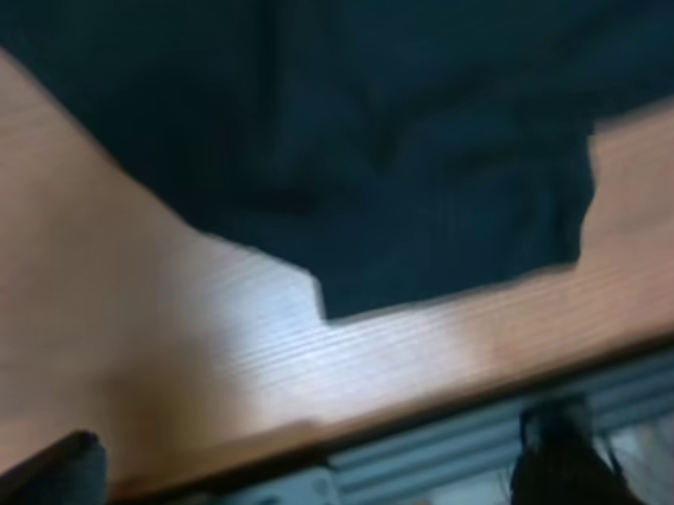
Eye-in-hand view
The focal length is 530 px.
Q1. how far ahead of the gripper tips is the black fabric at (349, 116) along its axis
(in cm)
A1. 20.5 centimetres

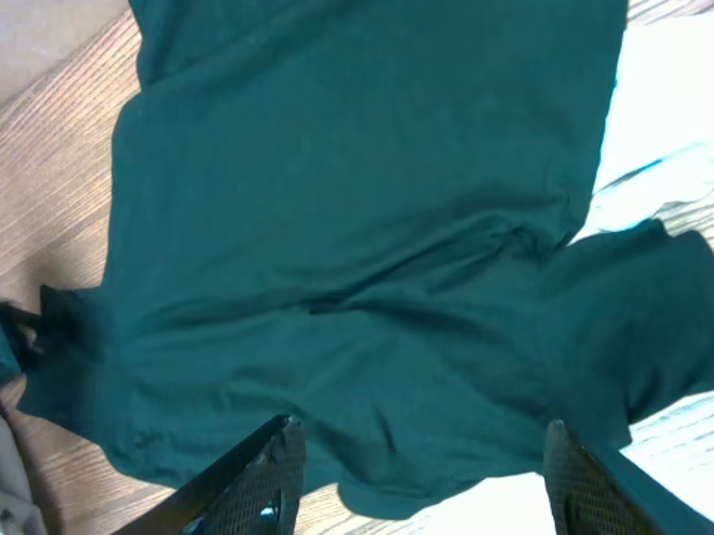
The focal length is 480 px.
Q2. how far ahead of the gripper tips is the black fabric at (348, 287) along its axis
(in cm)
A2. 29.2 centimetres

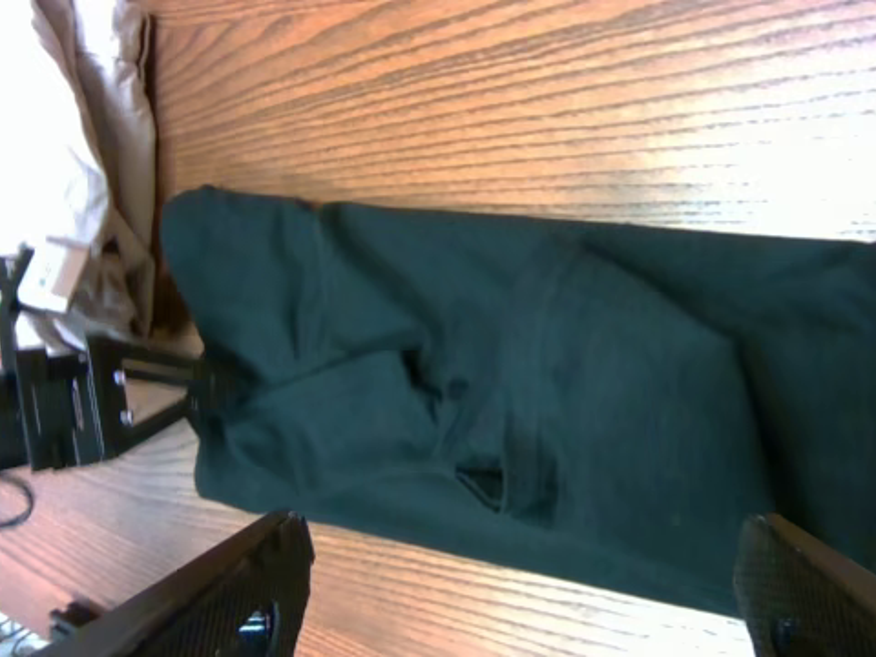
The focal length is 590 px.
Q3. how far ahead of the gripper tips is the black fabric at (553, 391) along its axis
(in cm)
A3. 15.1 centimetres

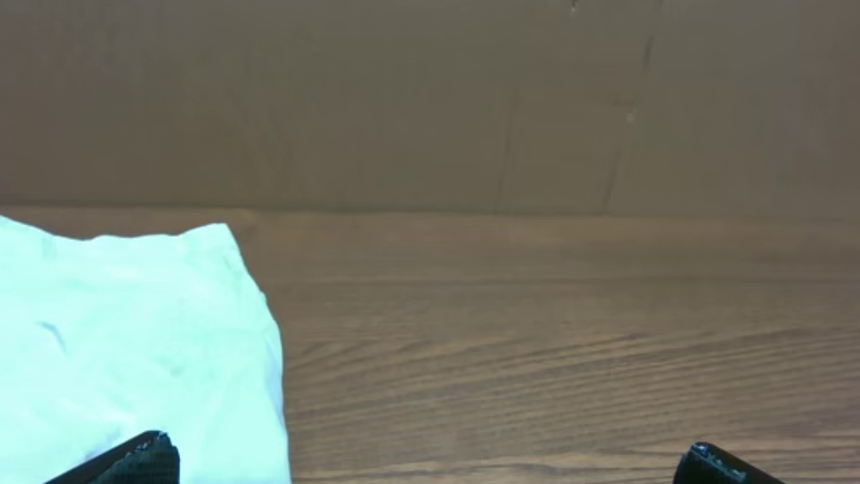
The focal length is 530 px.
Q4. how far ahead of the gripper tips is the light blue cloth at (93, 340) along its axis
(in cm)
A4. 14.8 centimetres

